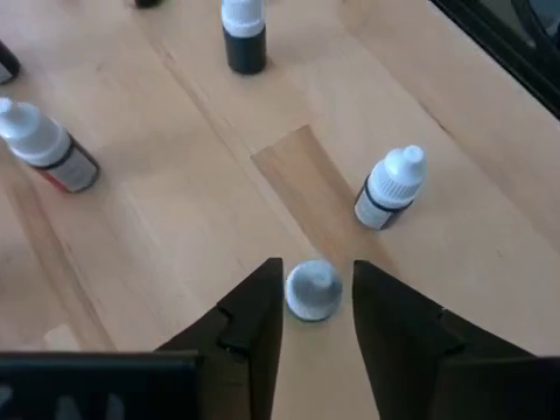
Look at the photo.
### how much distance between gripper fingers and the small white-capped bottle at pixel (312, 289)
roughly 0.5 centimetres

